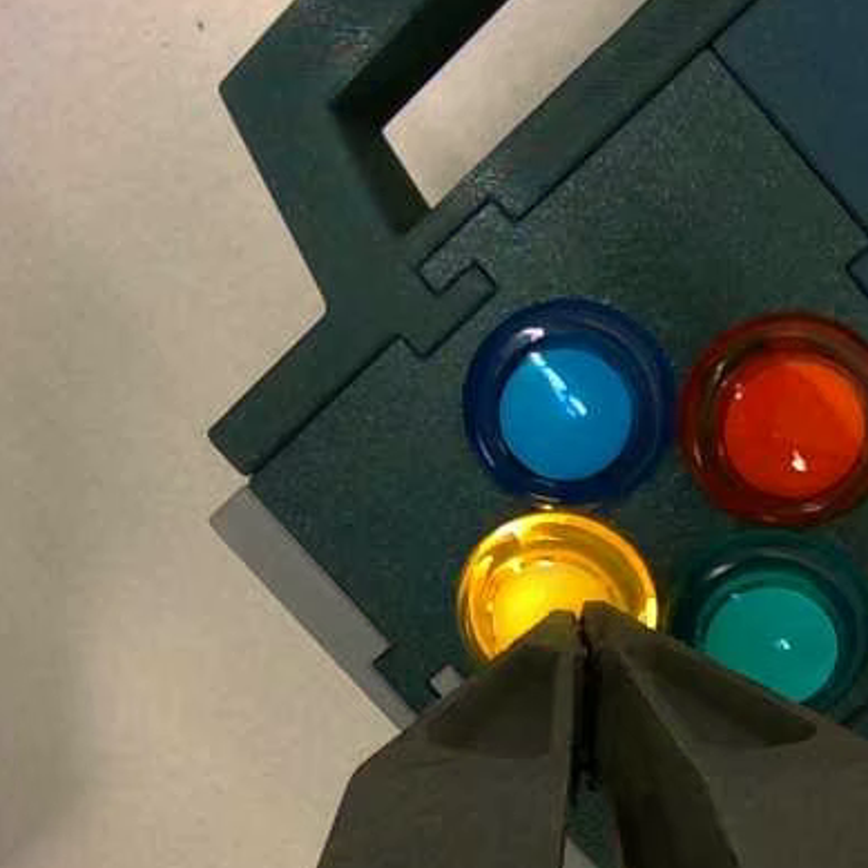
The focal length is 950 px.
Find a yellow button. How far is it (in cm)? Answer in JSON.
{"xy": [554, 561], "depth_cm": 14.9}
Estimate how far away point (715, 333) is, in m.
0.14
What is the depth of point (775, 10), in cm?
13.3
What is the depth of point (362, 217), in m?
0.15
